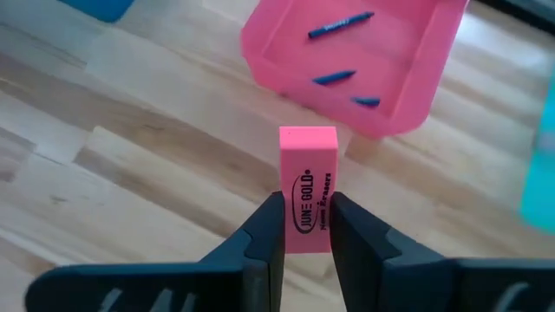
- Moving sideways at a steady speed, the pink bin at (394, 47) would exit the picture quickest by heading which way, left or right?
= right
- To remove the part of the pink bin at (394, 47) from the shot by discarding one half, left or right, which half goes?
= right
